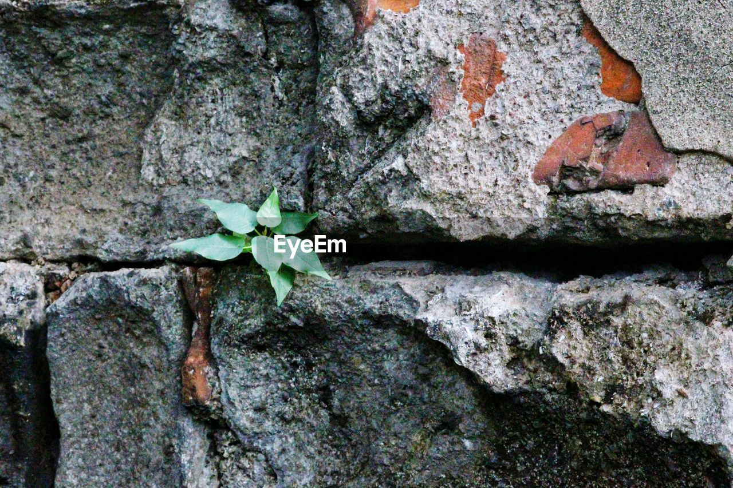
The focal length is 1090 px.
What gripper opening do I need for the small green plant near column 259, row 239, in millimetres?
105 mm
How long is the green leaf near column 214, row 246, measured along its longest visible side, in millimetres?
I'd guess 48 mm.
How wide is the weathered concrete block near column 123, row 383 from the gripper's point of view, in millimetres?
The weathered concrete block near column 123, row 383: about 89 mm.
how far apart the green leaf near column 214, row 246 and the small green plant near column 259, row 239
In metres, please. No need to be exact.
~0.03 m
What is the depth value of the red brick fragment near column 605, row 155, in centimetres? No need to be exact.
It's roughly 66 cm from the lens.
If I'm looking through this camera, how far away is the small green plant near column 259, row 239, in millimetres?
About 712 mm.
